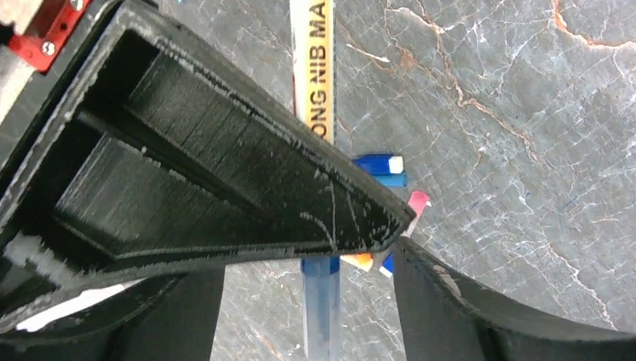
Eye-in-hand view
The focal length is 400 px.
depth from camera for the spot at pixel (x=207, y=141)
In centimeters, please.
9.5 centimeters, roughly.
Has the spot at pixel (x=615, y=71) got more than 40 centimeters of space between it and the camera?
No
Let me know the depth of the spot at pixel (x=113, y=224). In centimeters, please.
Depth: 9.9 centimeters.
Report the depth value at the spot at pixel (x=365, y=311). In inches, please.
I'd estimate 14.9 inches.
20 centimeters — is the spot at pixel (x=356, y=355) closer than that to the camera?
No
